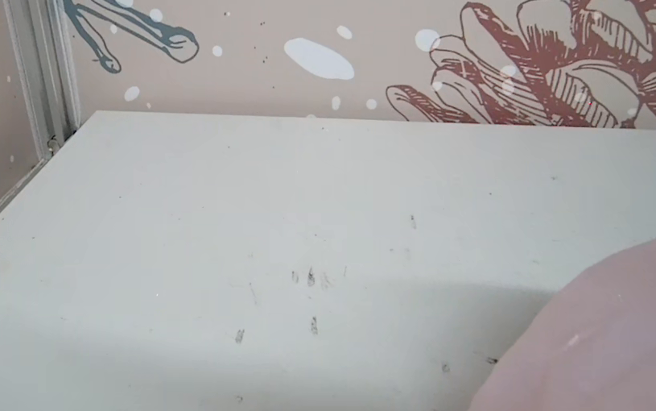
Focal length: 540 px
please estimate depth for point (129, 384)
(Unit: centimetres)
26.1
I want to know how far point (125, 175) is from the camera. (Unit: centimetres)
42.1
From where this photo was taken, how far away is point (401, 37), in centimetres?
50.5
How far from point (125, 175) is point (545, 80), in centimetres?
35.7
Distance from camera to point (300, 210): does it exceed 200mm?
Yes
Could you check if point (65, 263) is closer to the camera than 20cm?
No
